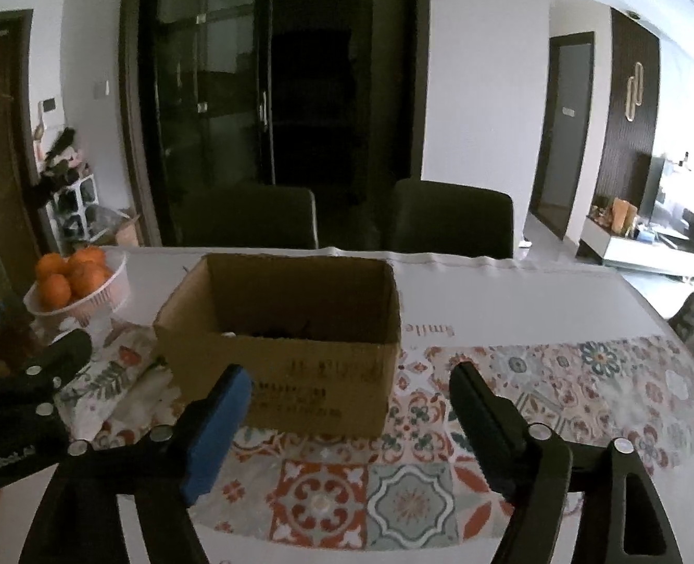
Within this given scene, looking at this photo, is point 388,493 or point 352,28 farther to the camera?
point 352,28

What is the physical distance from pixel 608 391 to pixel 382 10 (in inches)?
68.16

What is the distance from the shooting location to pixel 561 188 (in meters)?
2.698

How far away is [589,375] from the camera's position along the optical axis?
0.390m

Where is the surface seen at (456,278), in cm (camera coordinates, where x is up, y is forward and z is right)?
(0.6, 62.4, 22.2)

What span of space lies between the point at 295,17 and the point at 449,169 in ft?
3.532

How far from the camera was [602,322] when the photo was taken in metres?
0.498

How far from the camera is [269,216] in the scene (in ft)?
2.483

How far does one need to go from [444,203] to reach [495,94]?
2.694 ft

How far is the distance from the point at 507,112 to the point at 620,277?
0.960 m

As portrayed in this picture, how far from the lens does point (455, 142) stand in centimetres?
131.3

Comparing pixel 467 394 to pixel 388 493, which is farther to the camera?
pixel 388 493

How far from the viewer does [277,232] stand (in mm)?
759

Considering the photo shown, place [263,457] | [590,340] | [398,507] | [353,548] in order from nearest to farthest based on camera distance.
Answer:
[353,548], [398,507], [263,457], [590,340]

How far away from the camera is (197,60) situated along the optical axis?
1.215 metres

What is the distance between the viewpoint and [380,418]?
0.309m

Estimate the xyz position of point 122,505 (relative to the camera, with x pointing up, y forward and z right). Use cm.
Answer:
(-24.8, 22.4, -25.0)

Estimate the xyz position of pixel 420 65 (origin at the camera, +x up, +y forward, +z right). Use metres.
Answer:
(0.931, 1.130, 0.315)

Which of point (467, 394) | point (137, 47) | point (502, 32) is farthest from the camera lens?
point (137, 47)

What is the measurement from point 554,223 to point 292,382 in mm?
3522

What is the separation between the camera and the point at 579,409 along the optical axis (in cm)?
34.1

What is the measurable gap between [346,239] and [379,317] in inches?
56.26

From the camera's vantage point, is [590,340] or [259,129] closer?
[590,340]
